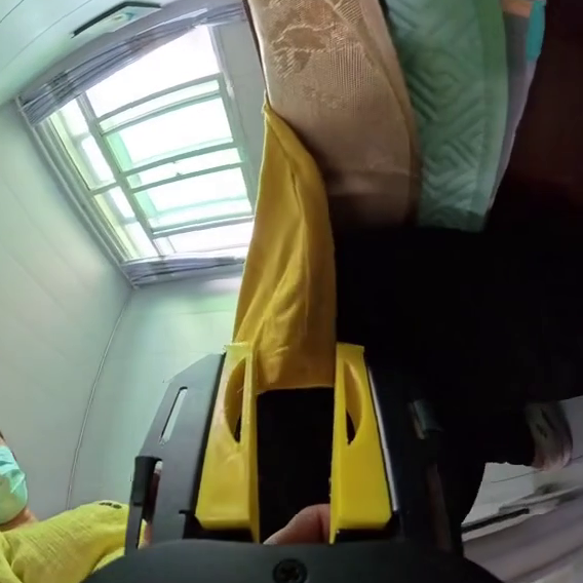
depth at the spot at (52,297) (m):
2.50
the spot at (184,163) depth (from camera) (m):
2.84
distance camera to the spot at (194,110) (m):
2.43
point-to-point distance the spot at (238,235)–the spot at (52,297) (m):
2.30
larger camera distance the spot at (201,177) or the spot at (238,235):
spot at (238,235)
